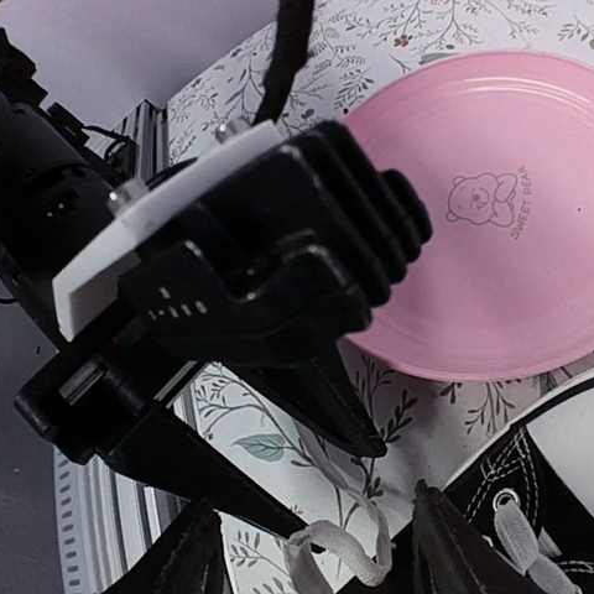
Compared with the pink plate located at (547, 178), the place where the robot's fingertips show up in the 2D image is lower.
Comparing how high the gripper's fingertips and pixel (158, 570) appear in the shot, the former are higher.
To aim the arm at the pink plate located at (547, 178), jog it 4.6 in to the right and 2.4 in up.
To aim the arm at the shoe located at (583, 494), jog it 3.2 in to the right and 0.4 in down.
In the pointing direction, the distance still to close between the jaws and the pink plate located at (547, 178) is 5.0 in.
